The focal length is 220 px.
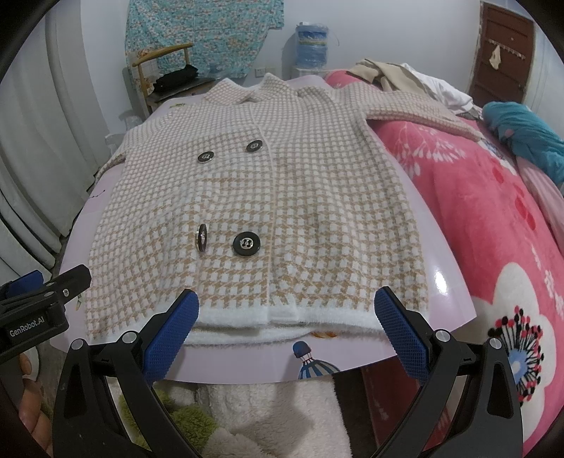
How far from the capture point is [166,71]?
1.221 m

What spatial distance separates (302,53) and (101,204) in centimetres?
171.4

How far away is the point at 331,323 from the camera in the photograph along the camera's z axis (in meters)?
0.152

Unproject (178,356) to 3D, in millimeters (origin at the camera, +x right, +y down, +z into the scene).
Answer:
(-94, 110, 152)

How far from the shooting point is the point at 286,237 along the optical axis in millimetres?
206

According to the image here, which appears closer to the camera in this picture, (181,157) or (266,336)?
(266,336)

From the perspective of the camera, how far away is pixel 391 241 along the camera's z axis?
0.189m

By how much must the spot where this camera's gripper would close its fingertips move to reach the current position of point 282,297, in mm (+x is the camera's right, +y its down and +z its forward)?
(-3, 16, 40)

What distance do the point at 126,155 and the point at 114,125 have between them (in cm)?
141.2

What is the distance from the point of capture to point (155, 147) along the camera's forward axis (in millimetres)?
329

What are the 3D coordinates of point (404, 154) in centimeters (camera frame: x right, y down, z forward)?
(19.2, -12.4, 29.4)

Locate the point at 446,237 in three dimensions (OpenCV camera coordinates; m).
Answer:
(0.191, 0.006, 0.206)

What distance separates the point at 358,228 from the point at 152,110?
1.555m

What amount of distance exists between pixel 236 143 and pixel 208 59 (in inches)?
66.18

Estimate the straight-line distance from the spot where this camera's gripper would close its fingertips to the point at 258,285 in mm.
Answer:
48

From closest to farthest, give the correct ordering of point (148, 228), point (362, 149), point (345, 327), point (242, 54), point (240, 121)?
1. point (345, 327)
2. point (148, 228)
3. point (362, 149)
4. point (240, 121)
5. point (242, 54)

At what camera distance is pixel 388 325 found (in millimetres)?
87

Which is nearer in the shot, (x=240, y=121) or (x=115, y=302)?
(x=115, y=302)

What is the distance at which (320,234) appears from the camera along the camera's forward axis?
202 millimetres

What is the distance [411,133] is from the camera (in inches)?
11.97

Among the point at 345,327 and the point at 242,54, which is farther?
the point at 242,54

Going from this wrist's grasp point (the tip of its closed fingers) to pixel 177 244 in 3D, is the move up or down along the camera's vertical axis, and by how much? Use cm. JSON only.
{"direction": "up", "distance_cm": 2.5}

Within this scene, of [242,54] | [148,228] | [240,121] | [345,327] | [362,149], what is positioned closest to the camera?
[345,327]

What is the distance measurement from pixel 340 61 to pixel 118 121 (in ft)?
6.080

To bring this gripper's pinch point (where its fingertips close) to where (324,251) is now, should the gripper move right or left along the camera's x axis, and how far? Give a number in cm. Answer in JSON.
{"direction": "right", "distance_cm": 3.4}

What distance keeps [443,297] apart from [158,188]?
352mm

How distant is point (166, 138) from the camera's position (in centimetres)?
34.8
